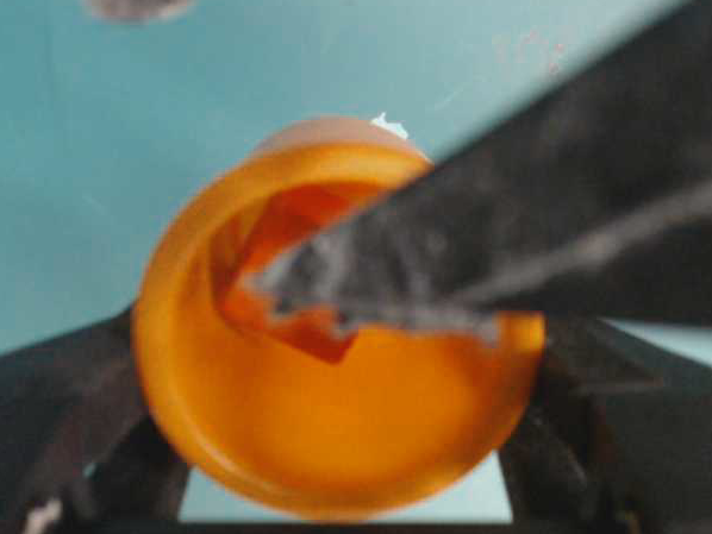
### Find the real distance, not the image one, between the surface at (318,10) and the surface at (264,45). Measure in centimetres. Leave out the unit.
2.1

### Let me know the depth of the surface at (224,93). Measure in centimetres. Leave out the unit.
25.0

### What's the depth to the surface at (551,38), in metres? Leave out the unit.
0.260

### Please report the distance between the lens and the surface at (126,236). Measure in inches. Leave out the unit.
10.0

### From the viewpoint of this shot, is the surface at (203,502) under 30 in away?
Yes.

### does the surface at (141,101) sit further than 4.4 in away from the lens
Yes.

